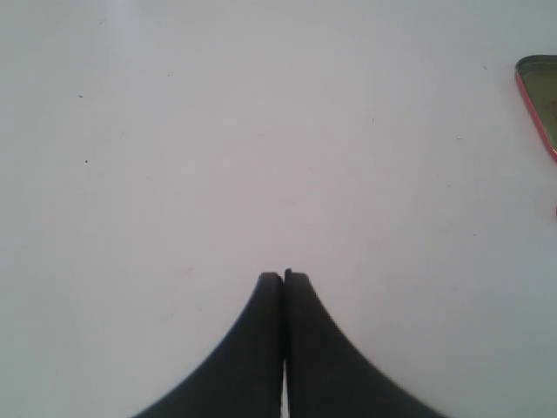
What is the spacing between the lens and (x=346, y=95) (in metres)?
0.349

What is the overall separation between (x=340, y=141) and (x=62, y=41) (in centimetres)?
28.9

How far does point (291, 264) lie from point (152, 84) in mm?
209

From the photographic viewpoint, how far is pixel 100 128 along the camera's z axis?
1.069 ft

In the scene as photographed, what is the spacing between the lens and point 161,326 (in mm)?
222

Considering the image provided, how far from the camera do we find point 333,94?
0.350 m

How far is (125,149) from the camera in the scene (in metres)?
0.311

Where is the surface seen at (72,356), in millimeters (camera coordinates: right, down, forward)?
(-101, 82, 213)

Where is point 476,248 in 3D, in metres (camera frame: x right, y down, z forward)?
(0.116, 0.034, 0.250)

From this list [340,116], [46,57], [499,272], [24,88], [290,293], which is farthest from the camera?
[46,57]

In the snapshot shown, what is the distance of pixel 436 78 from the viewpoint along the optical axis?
362 millimetres

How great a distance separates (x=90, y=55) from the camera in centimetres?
39.5

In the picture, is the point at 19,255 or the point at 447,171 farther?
the point at 447,171

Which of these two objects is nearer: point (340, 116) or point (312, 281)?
point (312, 281)

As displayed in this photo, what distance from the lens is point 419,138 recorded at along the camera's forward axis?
31.4cm

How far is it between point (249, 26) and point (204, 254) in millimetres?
267

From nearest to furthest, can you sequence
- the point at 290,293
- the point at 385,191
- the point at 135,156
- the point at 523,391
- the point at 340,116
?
the point at 290,293 < the point at 523,391 < the point at 385,191 < the point at 135,156 < the point at 340,116

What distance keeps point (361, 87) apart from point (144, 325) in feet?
0.809

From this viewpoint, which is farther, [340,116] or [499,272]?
[340,116]

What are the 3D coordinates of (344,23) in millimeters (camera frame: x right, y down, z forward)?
(67, -164, 429)

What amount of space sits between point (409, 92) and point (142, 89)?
22.0cm

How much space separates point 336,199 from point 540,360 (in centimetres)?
13.5

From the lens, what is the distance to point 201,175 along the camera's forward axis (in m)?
0.292
